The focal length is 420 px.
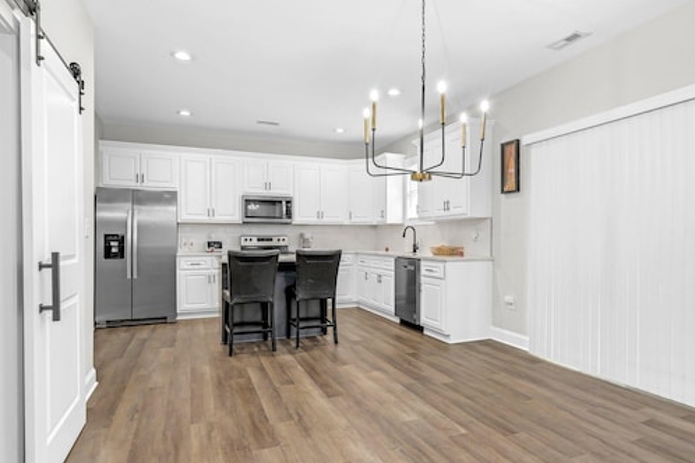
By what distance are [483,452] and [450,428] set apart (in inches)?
12.2

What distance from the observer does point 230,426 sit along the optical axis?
2.56 metres

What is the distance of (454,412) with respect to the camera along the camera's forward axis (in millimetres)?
2684

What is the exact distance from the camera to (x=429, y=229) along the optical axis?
5.99m

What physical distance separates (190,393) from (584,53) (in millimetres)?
4248

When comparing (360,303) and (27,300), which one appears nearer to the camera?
(27,300)

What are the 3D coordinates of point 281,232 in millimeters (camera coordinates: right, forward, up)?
(-1064, 7008, -19)

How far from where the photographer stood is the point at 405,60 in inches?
157

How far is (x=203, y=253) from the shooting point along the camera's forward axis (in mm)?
6328

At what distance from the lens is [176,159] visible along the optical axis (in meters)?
6.13

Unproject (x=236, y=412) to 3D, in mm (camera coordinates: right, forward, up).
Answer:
(-713, 2761, -1176)

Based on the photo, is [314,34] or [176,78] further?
[176,78]

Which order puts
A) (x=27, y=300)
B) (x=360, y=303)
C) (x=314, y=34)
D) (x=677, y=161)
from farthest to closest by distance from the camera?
(x=360, y=303) > (x=314, y=34) > (x=677, y=161) > (x=27, y=300)

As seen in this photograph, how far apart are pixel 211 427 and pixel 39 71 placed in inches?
79.3

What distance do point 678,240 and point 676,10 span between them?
1.64 meters

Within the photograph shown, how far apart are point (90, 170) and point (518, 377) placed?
12.3ft

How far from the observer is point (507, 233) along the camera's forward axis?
14.6ft

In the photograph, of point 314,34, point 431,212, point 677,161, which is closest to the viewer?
point 677,161

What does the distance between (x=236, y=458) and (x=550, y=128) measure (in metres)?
3.67

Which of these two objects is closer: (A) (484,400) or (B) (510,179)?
(A) (484,400)

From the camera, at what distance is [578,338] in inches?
140

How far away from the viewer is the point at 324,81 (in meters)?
4.56

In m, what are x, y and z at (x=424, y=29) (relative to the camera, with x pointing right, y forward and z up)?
(0.62, 3.38, 1.59)
